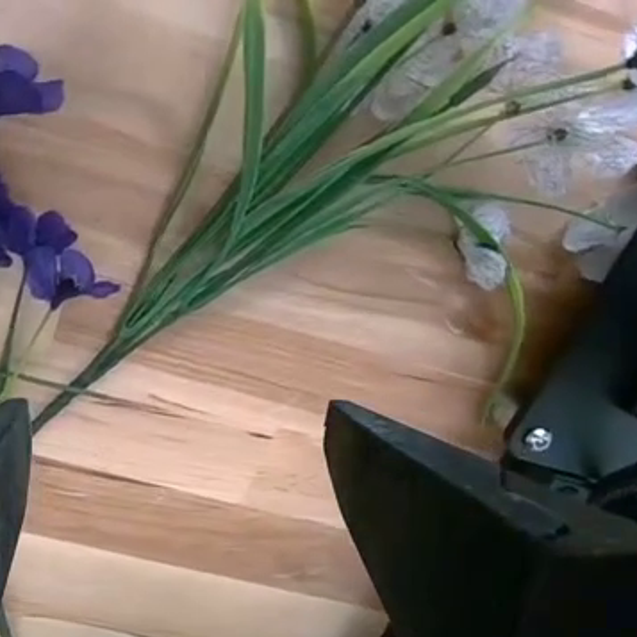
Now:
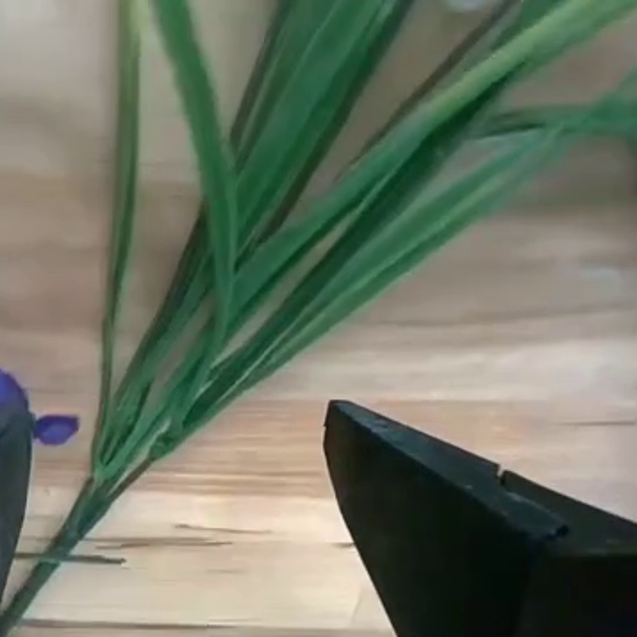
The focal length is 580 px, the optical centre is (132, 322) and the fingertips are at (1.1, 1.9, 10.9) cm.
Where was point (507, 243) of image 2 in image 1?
[381, 250]
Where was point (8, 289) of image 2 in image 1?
[101, 205]
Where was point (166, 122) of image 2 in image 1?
[225, 130]
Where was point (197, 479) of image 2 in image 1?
[171, 361]
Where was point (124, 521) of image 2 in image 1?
[115, 383]
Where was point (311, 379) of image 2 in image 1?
[258, 306]
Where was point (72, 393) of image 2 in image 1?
[118, 278]
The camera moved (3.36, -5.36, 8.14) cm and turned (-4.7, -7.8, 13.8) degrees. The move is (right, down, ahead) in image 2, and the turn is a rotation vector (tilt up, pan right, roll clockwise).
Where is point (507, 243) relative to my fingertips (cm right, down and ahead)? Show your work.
In image 1: (381, 250)
Lens distortion: small
With the camera's turn undone = (381, 250) rotated by (4.7, 7.8, -13.8) degrees = (453, 122)
Disparity in y = 122 - 243 = -121 px
Pixels from centre = 122 - 322 = -200 px
Depth = (focal length * move down - pixels from centre * move ahead) / disparity = (580 * (-5.36) - (-200) * 8.14) / (-121) = (-3108.8 - (-1628)) / (-121) = -1480.8 / (-121) = 12.2 cm
Right of the camera = (x - centre x) * depth / focal length = (507 - 132) * 12.2 / 580 = 7.9 cm
Down from the camera = (y - centre y) * depth / focal length = (243 - 322) * 12.2 / 580 = -1.7 cm
Offset = (right, down, depth) - fingertips = (7.9, -1.7, 12.2) - (1.1, 1.9, 10.9) = (6.8, -3.6, 1.3) cm
Is that point where the fingertips would close? no
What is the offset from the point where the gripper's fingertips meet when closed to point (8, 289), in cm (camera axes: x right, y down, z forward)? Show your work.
In image 1: (101, 205)
Lens distortion: small
With the camera's turn undone = (101, 205) rotated by (4.7, 7.8, -13.8) degrees = (146, 157)
Disparity in x = 146 - 8 = 138 px
Pixels from centre = 146 - 132 = 14 px
Depth = (focal length * move right - pixels from centre * move ahead) / disparity = (580 * 3.36 - 14 * 8.14) / 138 = (1948.8 - 113.96) / 138 = 1834.84 / 138 = 13.3 cm
Right of the camera = (x - centre x) * depth / focal length = (8 - 132) * 13.3 / 580 = -2.8 cm
Down from the camera = (y - centre y) * depth / focal length = (289 - 322) * 13.3 / 580 = -0.8 cm
Offset = (right, down, depth) - fingertips = (-2.8, -0.8, 13.3) - (1.1, 1.9, 10.9) = (-3.9, -2.7, 2.4) cm
Is that point where the fingertips would close? no
